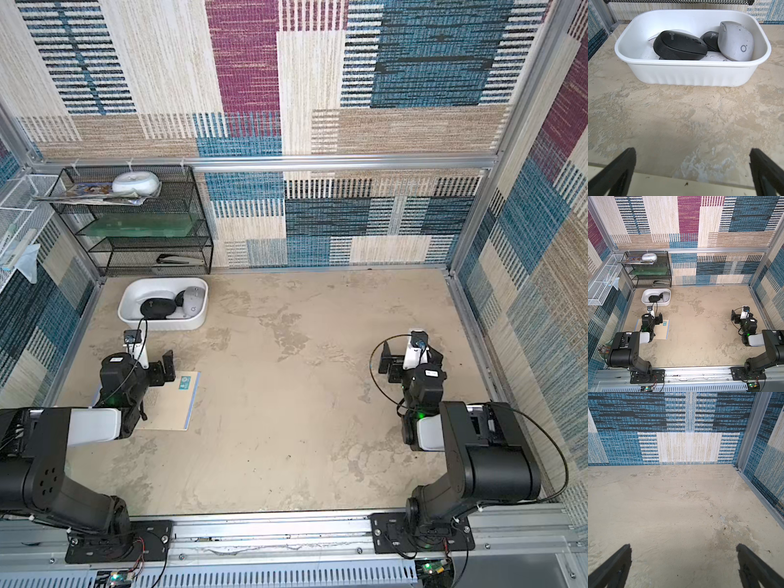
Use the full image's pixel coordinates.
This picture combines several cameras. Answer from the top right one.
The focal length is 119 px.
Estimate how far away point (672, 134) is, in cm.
16.9
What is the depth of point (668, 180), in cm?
13.6
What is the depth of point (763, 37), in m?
0.192
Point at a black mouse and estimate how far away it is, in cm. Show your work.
Location: (679, 46)
Opposite edges: (653, 44), (707, 46)
Size in the image = √((707 − 653)² + (46 − 44)²) = 54 px
True size ≈ 9.7 cm
Distance = focal length × true size ÷ size in the image = 119 × 9.7 ÷ 54 = 21.4 cm
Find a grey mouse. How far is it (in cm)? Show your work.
Location: (736, 42)
Opposite edges: (717, 39), (754, 43)
Size in the image = √((754 − 717)² + (43 − 39)²) = 37 px
True size ≈ 6.2 cm
Distance = focal length × true size ÷ size in the image = 119 × 6.2 ÷ 37 = 19.9 cm
